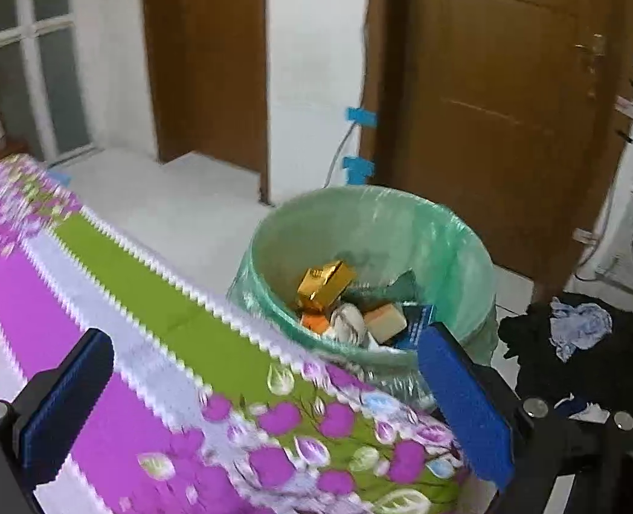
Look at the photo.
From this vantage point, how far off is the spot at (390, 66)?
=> The spot at (390, 66) has a depth from the camera of 120.6 centimetres.
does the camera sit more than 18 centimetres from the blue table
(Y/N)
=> The camera can't see the blue table from here.
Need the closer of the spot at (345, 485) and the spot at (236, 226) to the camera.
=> Of the spot at (236, 226) and the spot at (345, 485), the one nearer the lens is the spot at (345, 485).
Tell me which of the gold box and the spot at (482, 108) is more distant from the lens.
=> Comparing the spot at (482, 108) and the gold box, the more distant object is the spot at (482, 108).
